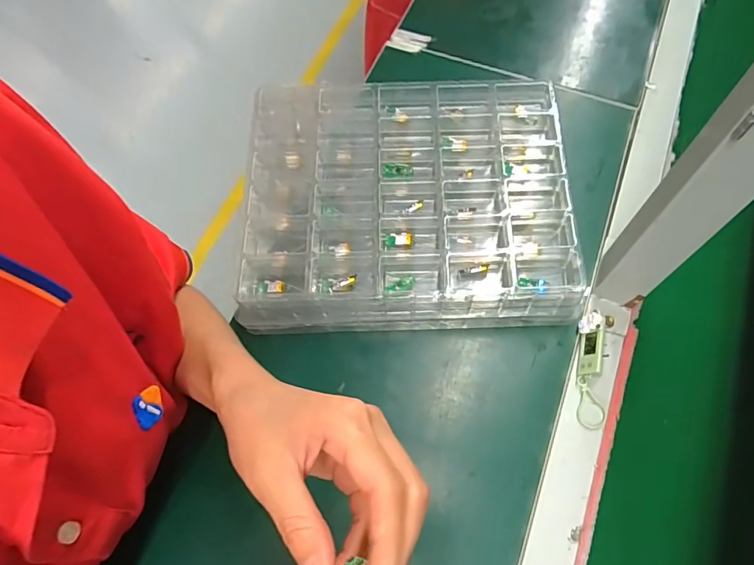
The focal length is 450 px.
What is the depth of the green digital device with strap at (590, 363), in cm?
39.7
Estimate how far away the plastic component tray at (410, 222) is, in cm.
43.6
